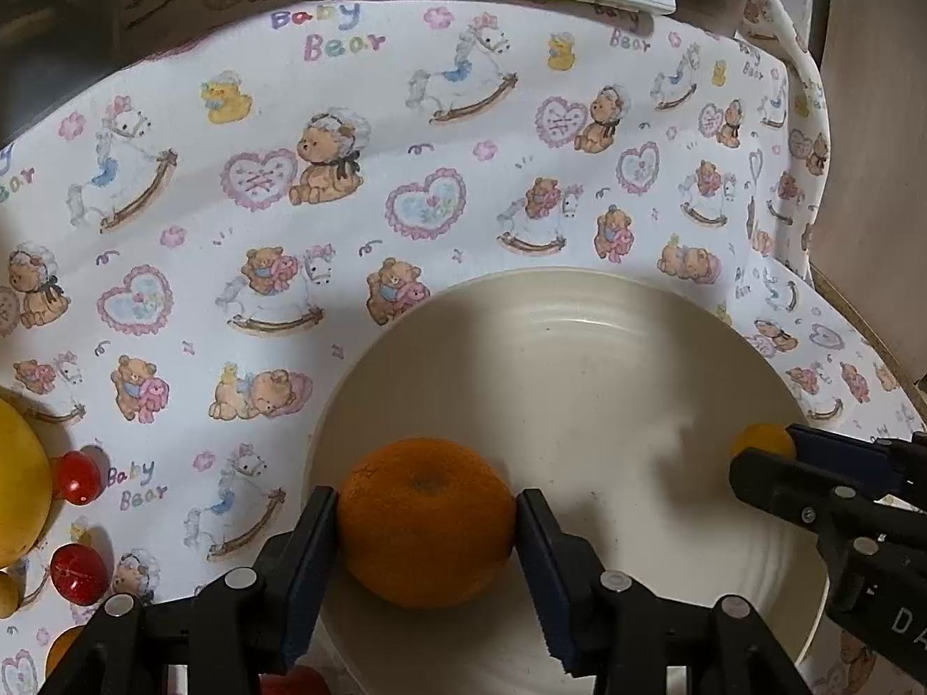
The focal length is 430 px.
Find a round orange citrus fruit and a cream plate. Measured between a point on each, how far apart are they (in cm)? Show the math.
Round orange citrus fruit: at (423, 514), depth ≈ 10.2 cm
Cream plate: at (600, 391), depth ≈ 16.5 cm
Difference across the image ≈ 7.9 cm
Depth difference = 16.5 - 10.2 = 6.3 cm
Distance = √(difference across the image² + depth difference²) = √(7.9² + 6.3²) = 10.1 cm
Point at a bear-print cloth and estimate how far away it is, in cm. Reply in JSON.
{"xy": [244, 319], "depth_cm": 17.7}
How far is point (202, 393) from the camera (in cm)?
18.1
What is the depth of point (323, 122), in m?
0.129
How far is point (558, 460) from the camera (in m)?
0.149
